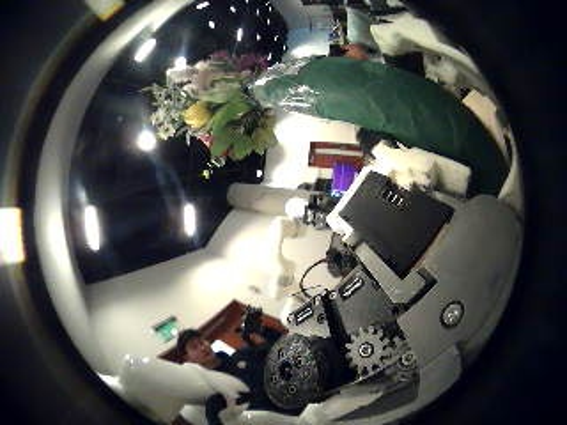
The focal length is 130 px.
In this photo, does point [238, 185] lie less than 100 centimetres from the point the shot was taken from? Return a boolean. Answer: false
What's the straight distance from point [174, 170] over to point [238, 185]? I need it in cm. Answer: That's roughly 147.5 centimetres.
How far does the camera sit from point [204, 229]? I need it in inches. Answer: I'd estimate 114.4 inches.
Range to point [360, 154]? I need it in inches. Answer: Point [360, 154] sits about 133.4 inches away.
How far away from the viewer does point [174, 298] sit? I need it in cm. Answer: Point [174, 298] sits about 127.2 centimetres away.
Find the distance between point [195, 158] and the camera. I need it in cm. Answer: It's roughly 251.6 centimetres from the lens.
